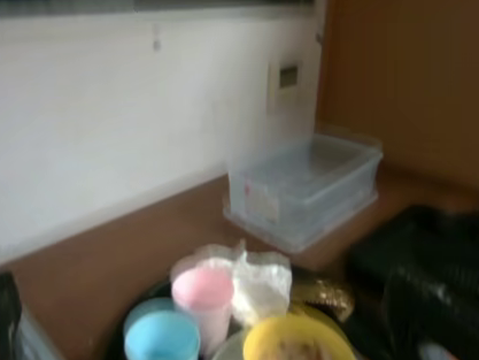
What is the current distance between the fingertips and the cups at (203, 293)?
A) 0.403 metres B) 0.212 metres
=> A)
